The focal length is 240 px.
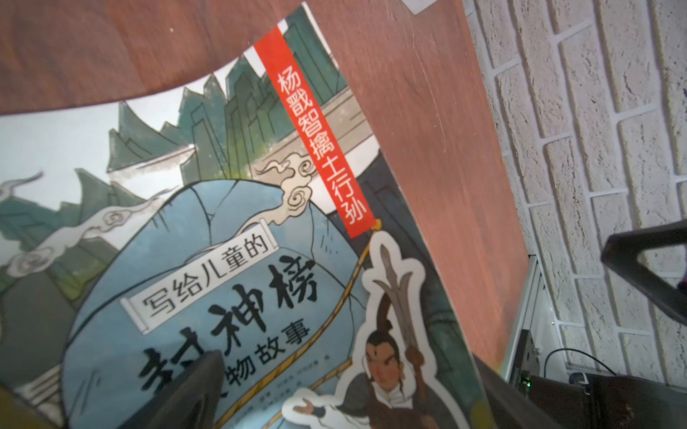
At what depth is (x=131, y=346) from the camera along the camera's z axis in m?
0.081

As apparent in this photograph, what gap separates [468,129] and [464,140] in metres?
0.031

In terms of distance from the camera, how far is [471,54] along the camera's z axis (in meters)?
0.397

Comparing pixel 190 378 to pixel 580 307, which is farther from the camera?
pixel 580 307

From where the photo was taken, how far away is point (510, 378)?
12.36 inches

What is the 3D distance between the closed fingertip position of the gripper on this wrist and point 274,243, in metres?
0.052

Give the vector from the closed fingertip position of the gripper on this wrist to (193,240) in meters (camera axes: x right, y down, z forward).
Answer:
(-0.059, -0.042, 0.001)

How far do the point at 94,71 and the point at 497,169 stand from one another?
483 millimetres

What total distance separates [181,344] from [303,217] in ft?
0.215

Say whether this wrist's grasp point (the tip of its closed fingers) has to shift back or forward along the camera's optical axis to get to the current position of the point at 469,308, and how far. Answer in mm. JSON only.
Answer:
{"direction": "forward", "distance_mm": 176}

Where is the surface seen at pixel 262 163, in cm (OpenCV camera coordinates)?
(-3.6, -2.4, 11.2)

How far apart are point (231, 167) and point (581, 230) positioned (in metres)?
0.609

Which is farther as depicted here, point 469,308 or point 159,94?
point 469,308

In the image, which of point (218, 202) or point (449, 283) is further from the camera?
point (449, 283)

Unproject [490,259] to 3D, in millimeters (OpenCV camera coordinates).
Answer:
(211, 55, 336)

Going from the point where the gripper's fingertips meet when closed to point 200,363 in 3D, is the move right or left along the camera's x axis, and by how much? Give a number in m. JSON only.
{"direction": "left", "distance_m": 0.048}

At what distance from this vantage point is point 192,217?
97 mm

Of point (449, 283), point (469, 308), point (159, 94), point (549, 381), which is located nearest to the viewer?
point (159, 94)

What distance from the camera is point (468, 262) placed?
0.283 meters

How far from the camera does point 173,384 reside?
0.237 feet

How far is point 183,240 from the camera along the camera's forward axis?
0.094 meters

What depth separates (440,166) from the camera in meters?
0.267

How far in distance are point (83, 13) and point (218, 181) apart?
70 mm

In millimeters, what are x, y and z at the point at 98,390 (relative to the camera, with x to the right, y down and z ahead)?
(-76, 51, 75)

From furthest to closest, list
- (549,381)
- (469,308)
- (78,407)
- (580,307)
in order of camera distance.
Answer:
(580,307), (549,381), (469,308), (78,407)

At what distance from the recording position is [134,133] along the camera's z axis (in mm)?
90

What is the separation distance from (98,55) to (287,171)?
0.077 meters
